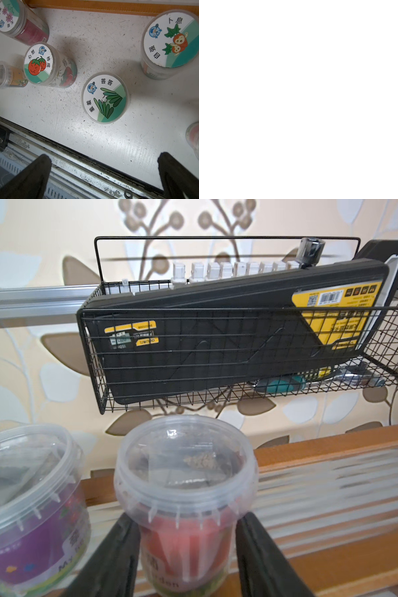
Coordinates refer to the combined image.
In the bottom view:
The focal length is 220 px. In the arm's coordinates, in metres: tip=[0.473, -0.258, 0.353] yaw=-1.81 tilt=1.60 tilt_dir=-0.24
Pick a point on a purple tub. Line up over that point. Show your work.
Purple tub: at (9, 509)
Where the gripper would land: (190, 590)
Error right in the image ≈ -0.073 m
Error up in the image ≈ -0.001 m
Image right, in the arm's axes = (cos(yaw), sin(yaw)) = (cos(-1.81), sin(-1.81)) = (-0.237, -0.972)
Image up, in the arm's axes = (-sin(yaw), cos(yaw)) = (0.972, -0.237)
Move = error right × image right + error up × image up = -0.073 × (-0.237, -0.972) + (-0.001) × (0.972, -0.237) = (0.016, 0.071) m
Target = tip + move = (0.473, -0.258) + (0.016, 0.071) = (0.489, -0.187) m
Distance to move = √(0.016² + 0.071²) = 0.073 m
Lined up before moving (within 0.02 m)? 0.073 ≥ 0.02, so no
